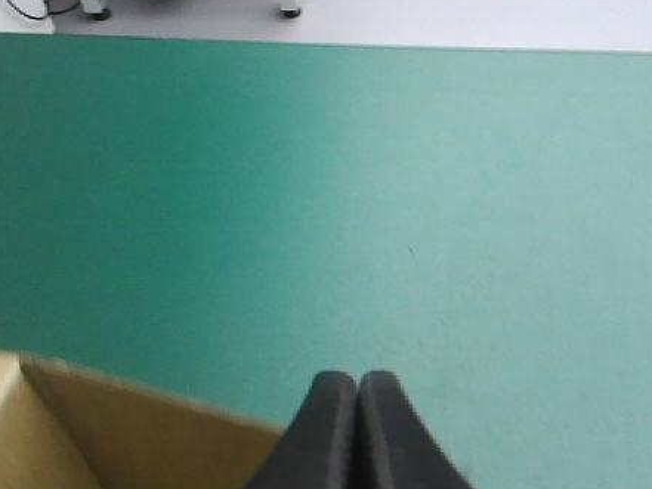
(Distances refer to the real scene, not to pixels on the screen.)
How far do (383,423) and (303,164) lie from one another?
1.440 ft

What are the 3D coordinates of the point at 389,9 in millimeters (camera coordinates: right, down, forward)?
(137, -506, 1562)

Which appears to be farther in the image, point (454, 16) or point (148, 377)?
point (454, 16)

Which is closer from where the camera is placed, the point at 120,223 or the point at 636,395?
the point at 636,395

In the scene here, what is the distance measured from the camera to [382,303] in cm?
44.7

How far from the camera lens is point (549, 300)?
44.0cm

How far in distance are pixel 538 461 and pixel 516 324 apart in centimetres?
8.4

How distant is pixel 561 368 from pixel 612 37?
1215 mm

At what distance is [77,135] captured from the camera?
568 millimetres

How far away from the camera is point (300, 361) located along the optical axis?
426mm

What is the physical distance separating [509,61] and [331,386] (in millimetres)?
530

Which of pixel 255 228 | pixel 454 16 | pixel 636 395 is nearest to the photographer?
pixel 636 395

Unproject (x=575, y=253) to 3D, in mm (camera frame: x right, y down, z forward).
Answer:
(159, 6, 461)

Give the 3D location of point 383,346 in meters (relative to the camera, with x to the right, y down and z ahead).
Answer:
(0.034, 0.060, 0.428)

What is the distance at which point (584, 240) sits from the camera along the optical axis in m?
0.468

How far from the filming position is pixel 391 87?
1.899 ft

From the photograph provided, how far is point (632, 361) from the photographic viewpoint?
410 mm

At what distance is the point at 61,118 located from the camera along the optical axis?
0.581 m

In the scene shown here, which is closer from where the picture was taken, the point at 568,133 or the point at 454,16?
the point at 568,133

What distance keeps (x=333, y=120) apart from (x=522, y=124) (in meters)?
0.142

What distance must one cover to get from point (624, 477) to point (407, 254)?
0.179 meters

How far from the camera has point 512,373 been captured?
0.411m

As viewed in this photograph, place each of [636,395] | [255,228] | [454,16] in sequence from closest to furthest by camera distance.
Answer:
[636,395] < [255,228] < [454,16]
